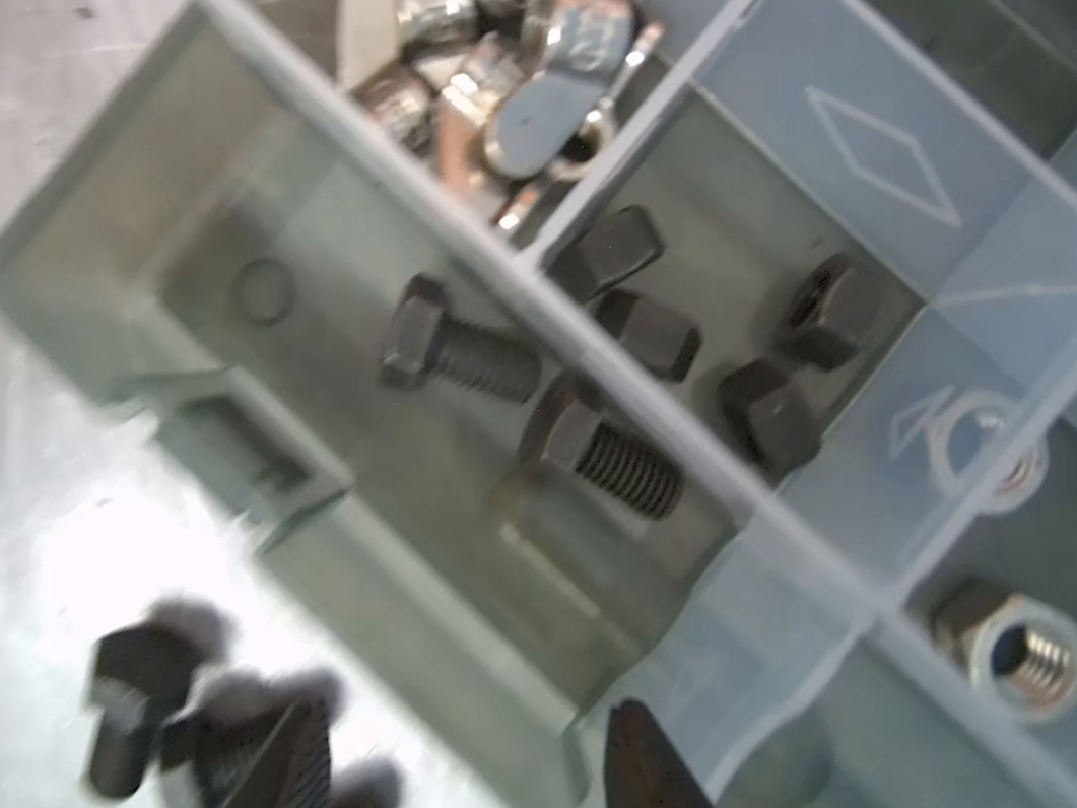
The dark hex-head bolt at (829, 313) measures 0.019 m across.
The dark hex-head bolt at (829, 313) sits 0.139 m from the camera.
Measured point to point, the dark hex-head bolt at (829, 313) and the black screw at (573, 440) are 0.058 m apart.
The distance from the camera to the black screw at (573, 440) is 0.142 m.
